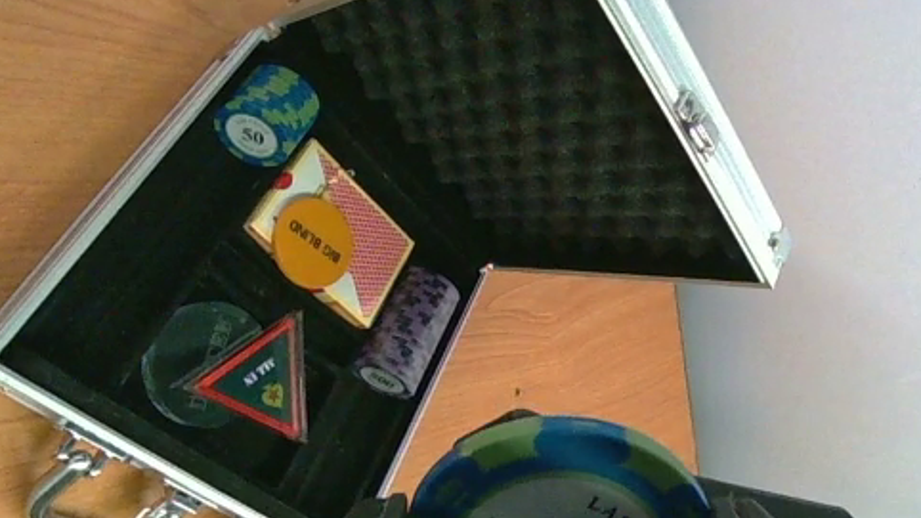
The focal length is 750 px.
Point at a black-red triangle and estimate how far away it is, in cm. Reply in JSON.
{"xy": [257, 379], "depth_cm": 37.5}
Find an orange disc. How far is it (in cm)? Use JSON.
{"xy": [308, 236], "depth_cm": 39.6}
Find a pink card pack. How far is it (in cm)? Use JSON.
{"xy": [375, 266], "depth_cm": 43.4}
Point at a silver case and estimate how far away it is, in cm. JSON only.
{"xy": [65, 312], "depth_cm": 30.7}
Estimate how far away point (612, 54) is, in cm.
29.8
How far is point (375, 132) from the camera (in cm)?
42.5
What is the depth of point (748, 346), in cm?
83.2
